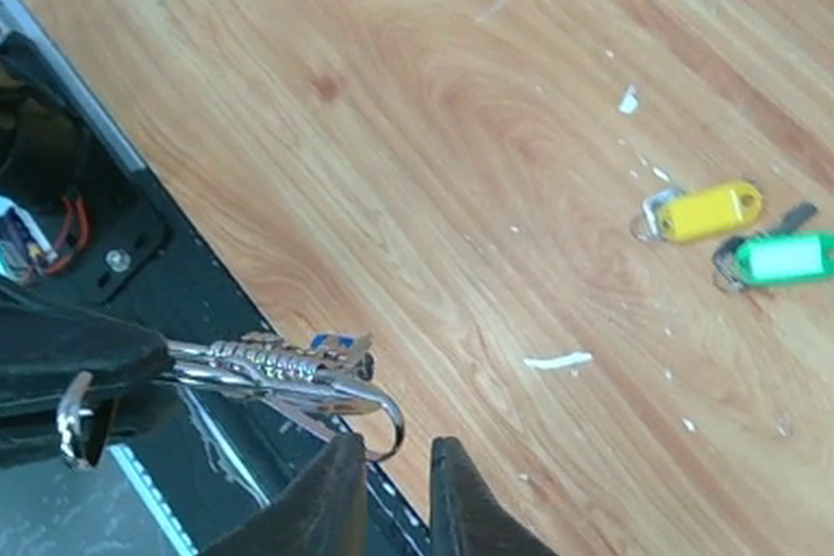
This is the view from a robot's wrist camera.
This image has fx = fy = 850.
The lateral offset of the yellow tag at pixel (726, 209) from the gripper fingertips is 5.9 inches right.
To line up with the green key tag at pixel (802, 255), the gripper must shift right.
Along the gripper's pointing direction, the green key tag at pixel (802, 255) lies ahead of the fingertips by 8.1 inches.
